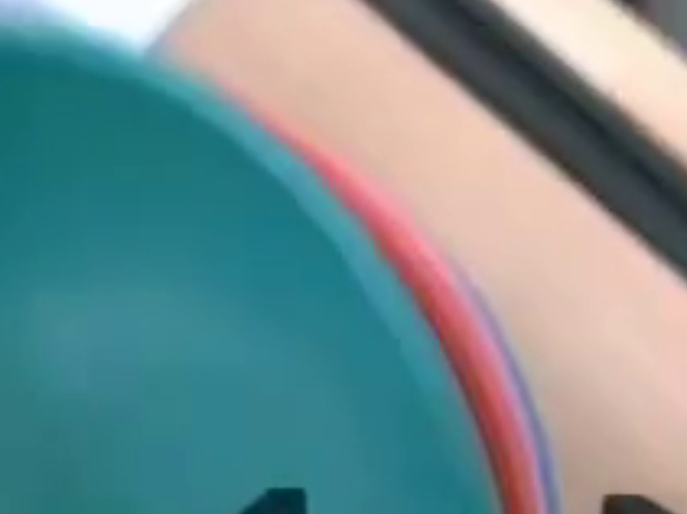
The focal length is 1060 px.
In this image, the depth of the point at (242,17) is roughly 29.1 cm.
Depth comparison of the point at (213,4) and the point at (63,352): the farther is the point at (213,4).
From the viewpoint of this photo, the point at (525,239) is 25.5 cm away.
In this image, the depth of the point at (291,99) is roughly 28.0 cm.
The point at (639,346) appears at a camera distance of 24.1 cm.
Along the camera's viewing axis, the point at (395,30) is 28.2 cm out.
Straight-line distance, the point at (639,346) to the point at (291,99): 10.9 cm.
